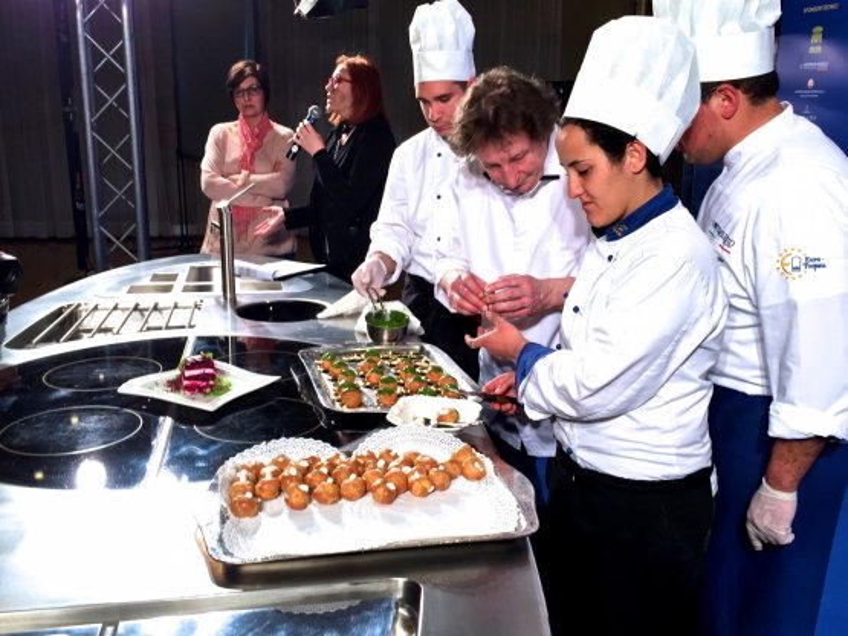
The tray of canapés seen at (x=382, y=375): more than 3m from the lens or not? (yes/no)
No.

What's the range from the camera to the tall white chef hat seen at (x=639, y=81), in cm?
214.4

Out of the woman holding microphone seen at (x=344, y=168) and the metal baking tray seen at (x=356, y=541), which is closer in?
metal baking tray

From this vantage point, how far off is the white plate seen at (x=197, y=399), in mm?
2411

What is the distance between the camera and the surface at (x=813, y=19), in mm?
3606

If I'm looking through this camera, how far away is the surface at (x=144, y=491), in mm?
2046

